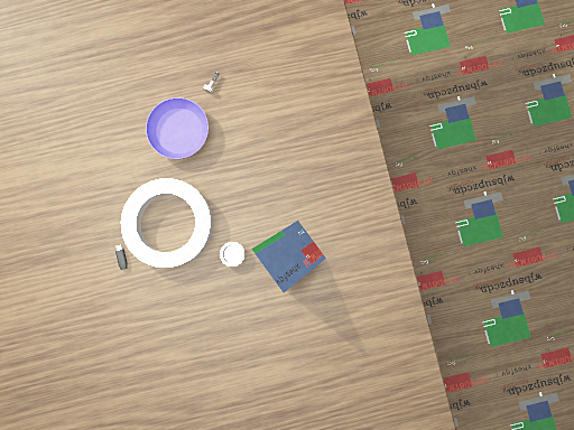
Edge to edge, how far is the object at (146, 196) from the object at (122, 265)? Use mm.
10

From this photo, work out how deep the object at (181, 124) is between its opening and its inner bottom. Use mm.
15

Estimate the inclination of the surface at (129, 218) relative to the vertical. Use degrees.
89

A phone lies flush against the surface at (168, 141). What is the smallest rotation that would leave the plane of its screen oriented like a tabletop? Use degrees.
1

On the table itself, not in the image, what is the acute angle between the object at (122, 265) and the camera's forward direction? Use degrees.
15

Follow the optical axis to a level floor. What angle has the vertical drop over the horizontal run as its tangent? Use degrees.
85

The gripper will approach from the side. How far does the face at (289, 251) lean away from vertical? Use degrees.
36

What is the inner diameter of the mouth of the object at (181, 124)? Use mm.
79

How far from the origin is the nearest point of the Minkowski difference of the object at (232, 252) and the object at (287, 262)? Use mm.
14

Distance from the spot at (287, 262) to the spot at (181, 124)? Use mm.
239

